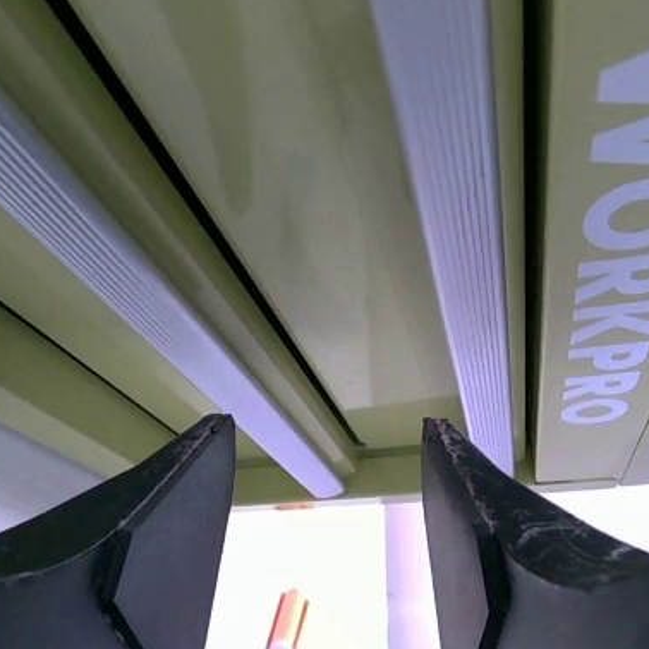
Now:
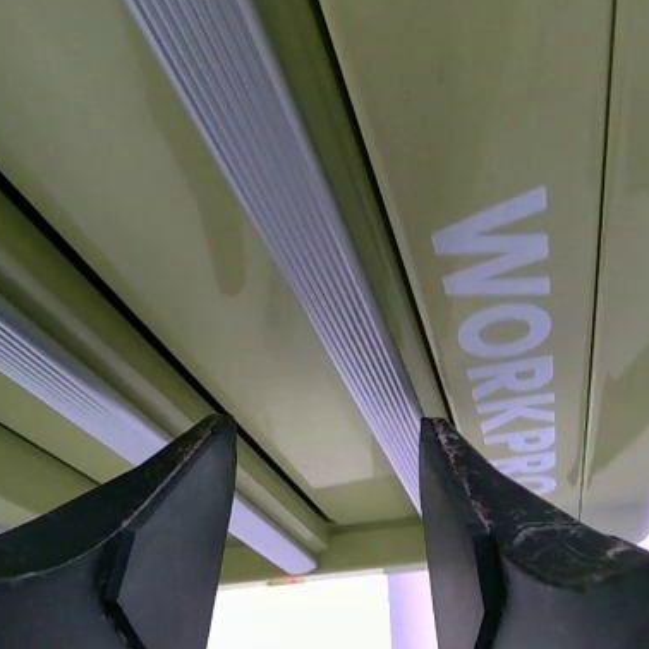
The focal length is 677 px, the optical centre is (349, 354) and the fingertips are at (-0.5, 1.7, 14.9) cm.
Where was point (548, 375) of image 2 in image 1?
out of view
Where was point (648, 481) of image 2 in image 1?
out of view
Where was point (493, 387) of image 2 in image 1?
[601, 288]
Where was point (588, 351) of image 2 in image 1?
out of view
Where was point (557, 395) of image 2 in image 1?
out of view
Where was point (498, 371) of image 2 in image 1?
[614, 268]
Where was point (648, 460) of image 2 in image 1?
out of view
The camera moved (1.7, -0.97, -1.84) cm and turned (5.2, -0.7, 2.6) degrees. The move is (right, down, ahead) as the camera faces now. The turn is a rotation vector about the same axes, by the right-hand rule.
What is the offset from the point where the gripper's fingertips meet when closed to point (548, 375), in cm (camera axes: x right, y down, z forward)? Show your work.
Match in image 1: out of view, so can't triangulate
Estimated depth ≈ 13.7 cm
Right of the camera = (x − centre x) × depth / focal length = (548 − 349) × 13.7 / 677 = 4.0 cm
Down from the camera = (y − centre y) × depth / focal length = (375 − 354) × 13.7 / 677 = 0.4 cm
Offset = (right, down, depth) − fingertips = (4.0, 0.4, 13.7) − (-0.5, 1.7, 14.9) = (4.5, -1.3, -1.2) cm
Would closing now pinch that exact spot? maybe
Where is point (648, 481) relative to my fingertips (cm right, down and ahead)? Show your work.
Match in image 1: out of view, so can't triangulate
Estimated depth ≈ 19.6 cm
Right of the camera = (x − centre x) × depth / focal length = (648 − 349) × 19.6 / 677 = 8.7 cm
Down from the camera = (y − centre y) × depth / focal length = (481 − 354) × 19.6 / 677 = 3.7 cm
Offset = (right, down, depth) − fingertips = (8.7, 3.7, 19.6) − (-0.5, 1.7, 14.9) = (9.2, 2.0, 4.7) cm
Would closing now pinch that exact spot? no
